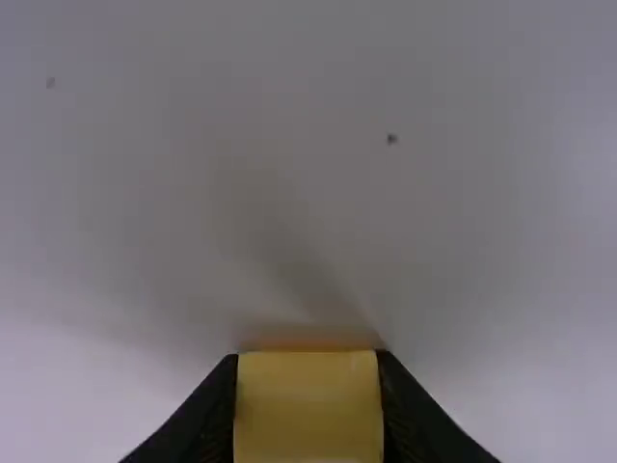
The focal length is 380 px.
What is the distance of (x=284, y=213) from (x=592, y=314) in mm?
72

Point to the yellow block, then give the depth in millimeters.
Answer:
[308,410], 81 millimeters

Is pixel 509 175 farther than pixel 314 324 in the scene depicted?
No

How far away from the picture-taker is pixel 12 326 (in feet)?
0.32

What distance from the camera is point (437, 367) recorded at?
0.323 feet

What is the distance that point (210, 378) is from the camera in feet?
0.25

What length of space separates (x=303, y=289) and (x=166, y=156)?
0.04 m

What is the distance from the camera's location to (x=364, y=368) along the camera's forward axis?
85 mm

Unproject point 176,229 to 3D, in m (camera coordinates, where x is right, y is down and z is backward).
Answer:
(-0.026, -0.001, -0.075)

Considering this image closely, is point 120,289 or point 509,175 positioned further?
point 120,289

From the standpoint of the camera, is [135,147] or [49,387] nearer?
[135,147]

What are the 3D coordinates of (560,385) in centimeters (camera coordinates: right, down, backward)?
(6.7, 4.0, -10.0)

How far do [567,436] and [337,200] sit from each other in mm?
113

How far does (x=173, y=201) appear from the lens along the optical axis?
2.79 inches

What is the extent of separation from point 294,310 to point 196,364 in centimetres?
3.7

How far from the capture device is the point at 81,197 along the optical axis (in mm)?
72

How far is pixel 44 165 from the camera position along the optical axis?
0.07 m

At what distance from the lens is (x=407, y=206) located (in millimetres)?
69
